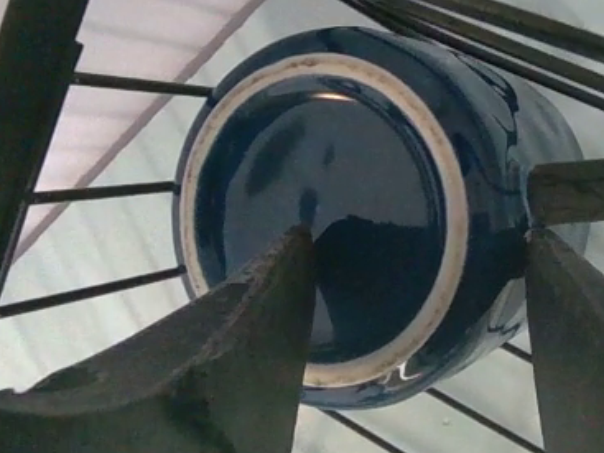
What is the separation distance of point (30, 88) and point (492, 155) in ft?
0.282

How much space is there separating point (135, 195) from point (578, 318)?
247 millimetres

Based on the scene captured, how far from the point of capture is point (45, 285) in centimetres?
36.8

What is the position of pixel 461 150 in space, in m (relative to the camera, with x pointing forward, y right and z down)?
(0.129, 0.030, -0.014)

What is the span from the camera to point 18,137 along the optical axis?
0.142m

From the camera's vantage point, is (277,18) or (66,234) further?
(66,234)

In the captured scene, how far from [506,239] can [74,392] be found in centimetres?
8.5

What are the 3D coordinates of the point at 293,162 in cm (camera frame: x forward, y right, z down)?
(15.0, -0.1, -1.4)

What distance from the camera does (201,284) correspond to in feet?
0.528

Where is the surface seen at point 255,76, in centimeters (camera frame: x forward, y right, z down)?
(14.8, -0.9, -3.1)

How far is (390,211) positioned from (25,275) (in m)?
0.280

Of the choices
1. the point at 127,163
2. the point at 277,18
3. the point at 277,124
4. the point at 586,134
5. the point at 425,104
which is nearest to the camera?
the point at 425,104

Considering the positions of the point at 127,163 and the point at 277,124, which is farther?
the point at 127,163

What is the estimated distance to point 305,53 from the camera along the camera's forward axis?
0.469 feet

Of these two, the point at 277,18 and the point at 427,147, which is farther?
the point at 277,18

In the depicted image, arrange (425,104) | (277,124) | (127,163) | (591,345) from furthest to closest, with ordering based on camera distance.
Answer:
(127,163), (277,124), (425,104), (591,345)

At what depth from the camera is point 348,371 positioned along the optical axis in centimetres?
14.5

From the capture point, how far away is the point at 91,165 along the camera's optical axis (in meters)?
0.345

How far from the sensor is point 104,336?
34.8 cm

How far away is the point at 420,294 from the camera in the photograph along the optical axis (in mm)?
136

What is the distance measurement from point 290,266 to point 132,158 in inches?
8.70

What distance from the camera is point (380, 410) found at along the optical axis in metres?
0.273

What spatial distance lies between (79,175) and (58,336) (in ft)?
0.256
